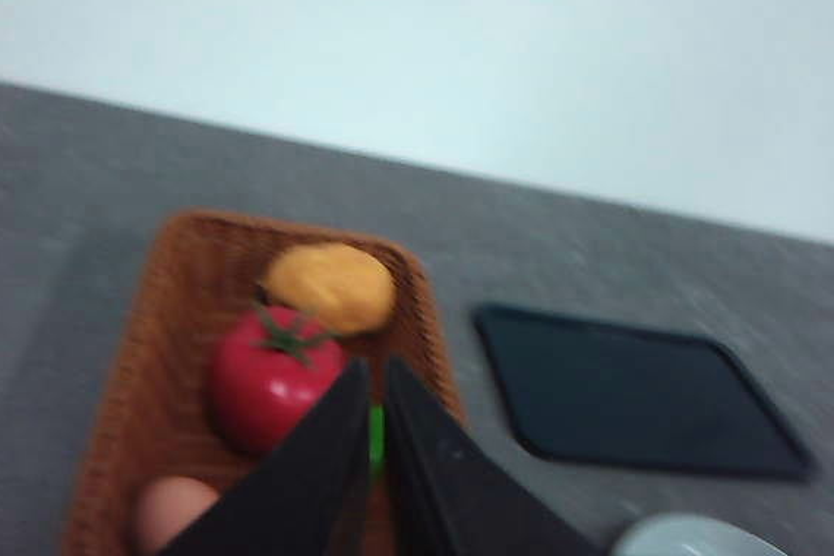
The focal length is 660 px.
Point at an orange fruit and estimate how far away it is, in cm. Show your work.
Position in the image: (329, 284)
Opposite edges: (281, 254), (388, 318)
Size in the image = √((388 − 281)² + (318 − 254)²) = 125 px
Physical size ≈ 9.0 cm
Depth = focal length × physical size / size in the image = 660 × 9.0 / 125 = 47.5 cm
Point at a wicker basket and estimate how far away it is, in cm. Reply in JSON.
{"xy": [168, 350], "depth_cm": 41.0}
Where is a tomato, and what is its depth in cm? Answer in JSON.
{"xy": [271, 375], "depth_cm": 36.1}
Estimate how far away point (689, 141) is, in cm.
87.0
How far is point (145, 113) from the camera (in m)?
0.743
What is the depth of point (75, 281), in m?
0.487
